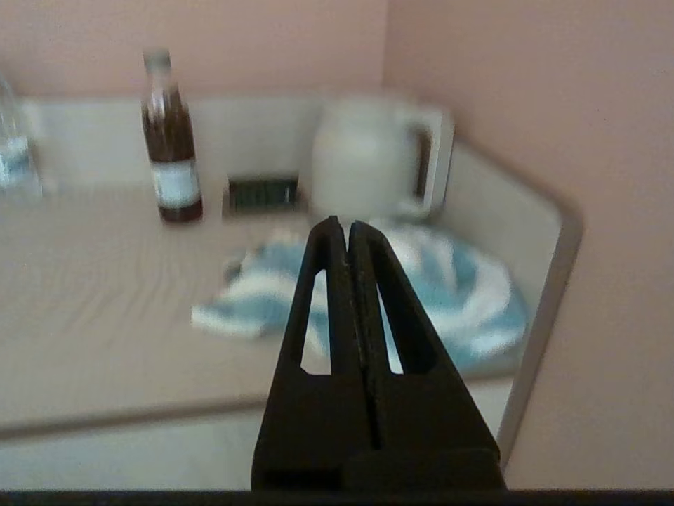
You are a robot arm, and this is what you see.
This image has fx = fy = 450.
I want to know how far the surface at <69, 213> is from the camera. 0.680 m
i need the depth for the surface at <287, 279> 0.460 m
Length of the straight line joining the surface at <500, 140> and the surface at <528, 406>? 0.269 m
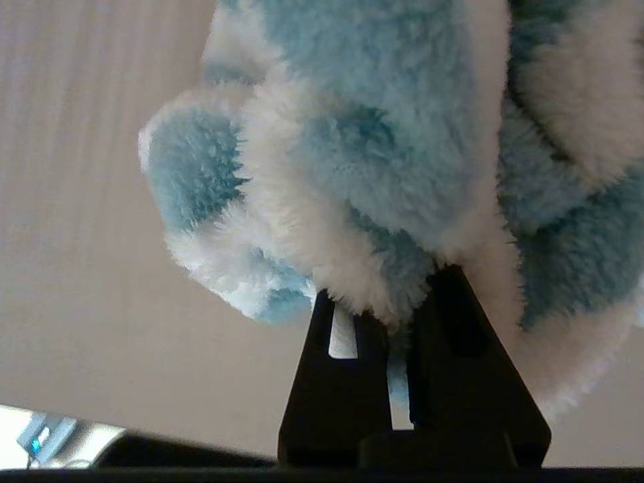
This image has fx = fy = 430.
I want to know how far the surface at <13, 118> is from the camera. 0.194 m
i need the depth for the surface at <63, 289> 0.195 m
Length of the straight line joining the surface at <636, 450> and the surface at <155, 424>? 0.192 m
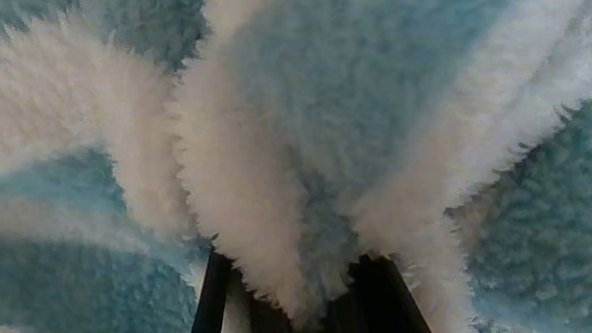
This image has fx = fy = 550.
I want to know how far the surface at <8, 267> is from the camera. 0.121 m
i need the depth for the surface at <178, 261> 0.122 m
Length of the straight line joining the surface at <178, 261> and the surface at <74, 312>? 0.028 m
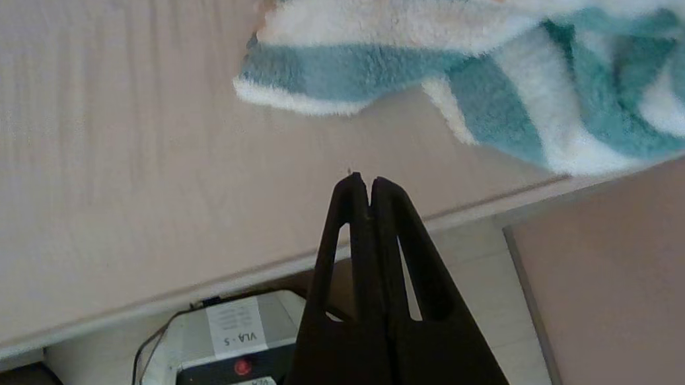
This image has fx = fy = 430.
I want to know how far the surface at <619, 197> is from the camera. 0.489 m
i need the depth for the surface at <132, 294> 0.265 m
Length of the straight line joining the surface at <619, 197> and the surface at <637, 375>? 0.273 m
